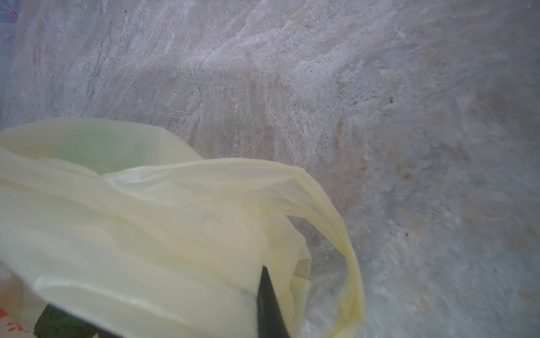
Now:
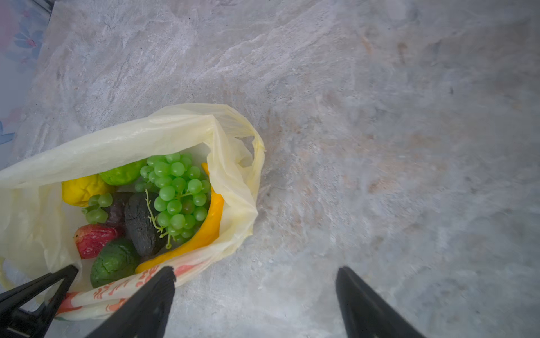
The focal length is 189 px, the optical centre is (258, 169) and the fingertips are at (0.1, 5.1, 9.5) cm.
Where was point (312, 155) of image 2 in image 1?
[440, 232]
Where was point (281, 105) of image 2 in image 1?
[368, 114]
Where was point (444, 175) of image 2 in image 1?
out of view
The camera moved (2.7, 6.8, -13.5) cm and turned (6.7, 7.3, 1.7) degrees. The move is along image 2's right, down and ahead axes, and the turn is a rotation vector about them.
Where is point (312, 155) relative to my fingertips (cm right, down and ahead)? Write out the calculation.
In image 1: (440, 232)
Lens distortion: small
With the camera's turn undone = (440, 232) rotated by (-6.7, -7.3, -1.7) degrees = (407, 245)
Disparity in x = 407 - 312 = 95 px
Pixels from centre = 407 - 258 = 149 px
Depth = (focal length * move right - pixels from centre * move ahead) / disparity = (189 * 2.7 - 149 * (-13.5)) / 95 = (510.3 - (-2011.5)) / 95 = 2521.8 / 95 = 26.5 cm
Right of the camera ≈ 7.7 cm
Down from the camera ≈ -1.8 cm
From the fingertips = (right, down, depth) - fingertips = (7.7, -1.8, 26.5) - (0.1, 5.1, 9.5) = (7.6, -6.9, 17.0) cm
Between the fingers? no
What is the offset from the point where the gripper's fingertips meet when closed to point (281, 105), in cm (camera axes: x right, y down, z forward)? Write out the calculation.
In image 1: (368, 114)
Lens distortion: small
With the camera's turn undone = (368, 114) rotated by (-6.7, -7.3, -1.7) degrees = (334, 137)
Disparity in x = 334 - 281 = 53 px
Pixels from centre = 334 - 258 = 76 px
Depth = (focal length * move right - pixels from centre * move ahead) / disparity = (189 * 2.7 - 76 * (-13.5)) / 53 = (510.3 - (-1026)) / 53 = 1536.3 / 53 = 29.0 cm
Right of the camera ≈ 3.6 cm
Down from the camera ≈ -9.1 cm
From the fingertips = (right, down, depth) - fingertips = (3.6, -9.1, 29.0) - (0.1, 5.1, 9.5) = (3.5, -14.2, 19.5) cm
Between the fingers? no
